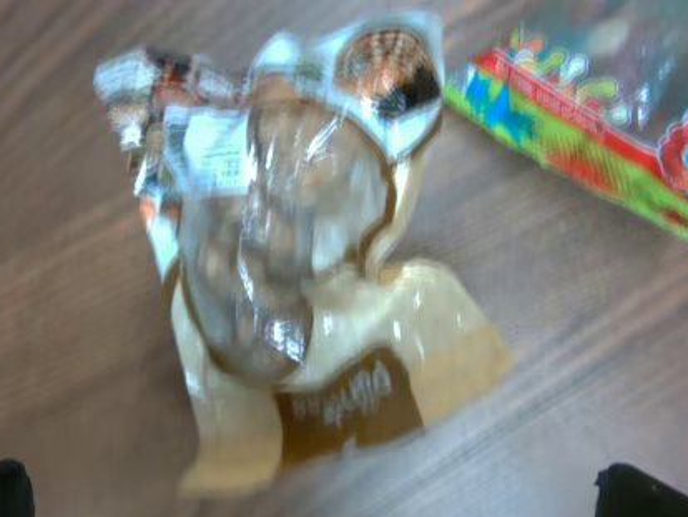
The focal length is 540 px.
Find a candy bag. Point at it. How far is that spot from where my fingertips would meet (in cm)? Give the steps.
Where the fingertips would meet: pixel (302, 491), depth ≈ 9.5 cm
Candy bag: pixel (341, 346), depth ≈ 25.0 cm
Ahead = object depth − fingertip depth = 25.0 − 9.5 = 15.5 cm
Right of the fingertips ≈ 1.7 cm
Down from the fingertips ≈ -1.2 cm
Straight-line distance = √(ahead² + right² + down²) = √(15.5² + 1.7² + (-1.2)²) = 15.6 cm
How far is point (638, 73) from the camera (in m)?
0.202
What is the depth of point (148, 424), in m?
0.293
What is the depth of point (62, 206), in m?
0.267
